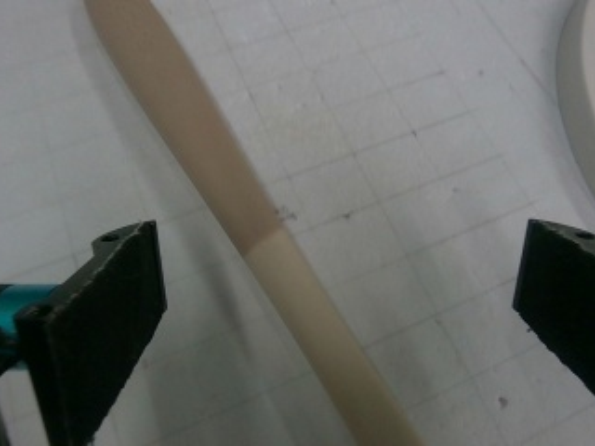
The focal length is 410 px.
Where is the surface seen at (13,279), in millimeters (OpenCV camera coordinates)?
(-85, 17, 119)

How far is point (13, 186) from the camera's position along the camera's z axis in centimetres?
13.0

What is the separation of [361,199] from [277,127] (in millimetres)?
39

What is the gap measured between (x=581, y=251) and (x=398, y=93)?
92 millimetres

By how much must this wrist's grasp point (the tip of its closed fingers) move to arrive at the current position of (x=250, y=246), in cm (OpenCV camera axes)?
(-2.3, 0.1, 1.2)

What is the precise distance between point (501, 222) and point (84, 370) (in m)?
0.124

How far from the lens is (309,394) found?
0.365 ft

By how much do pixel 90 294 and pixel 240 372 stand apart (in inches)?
2.40

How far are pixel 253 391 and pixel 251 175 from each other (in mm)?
66

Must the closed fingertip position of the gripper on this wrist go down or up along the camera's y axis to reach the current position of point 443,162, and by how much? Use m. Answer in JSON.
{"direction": "up", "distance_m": 0.027}

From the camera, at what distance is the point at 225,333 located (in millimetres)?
116

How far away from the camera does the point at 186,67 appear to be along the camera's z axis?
0.149m

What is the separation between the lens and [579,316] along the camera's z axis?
0.077 metres

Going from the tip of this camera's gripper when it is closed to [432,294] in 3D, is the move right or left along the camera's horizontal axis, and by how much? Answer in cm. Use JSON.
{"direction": "right", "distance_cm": 3.3}

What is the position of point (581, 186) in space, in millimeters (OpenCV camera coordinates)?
(98, -12, 139)

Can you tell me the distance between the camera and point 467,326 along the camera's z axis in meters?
0.120

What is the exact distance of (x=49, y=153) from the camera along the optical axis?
13.5 centimetres

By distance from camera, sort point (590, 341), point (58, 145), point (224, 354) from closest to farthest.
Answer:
point (590, 341), point (224, 354), point (58, 145)

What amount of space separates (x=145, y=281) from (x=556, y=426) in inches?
4.54

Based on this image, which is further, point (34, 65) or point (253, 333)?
point (34, 65)

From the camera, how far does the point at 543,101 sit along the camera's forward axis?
0.496ft

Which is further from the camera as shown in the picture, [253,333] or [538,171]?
[538,171]

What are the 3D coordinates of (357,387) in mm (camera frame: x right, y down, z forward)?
(17, 46, 112)

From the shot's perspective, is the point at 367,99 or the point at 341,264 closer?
the point at 341,264

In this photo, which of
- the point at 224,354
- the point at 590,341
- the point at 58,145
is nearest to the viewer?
the point at 590,341

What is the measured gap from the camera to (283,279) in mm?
121

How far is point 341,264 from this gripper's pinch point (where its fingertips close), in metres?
0.015
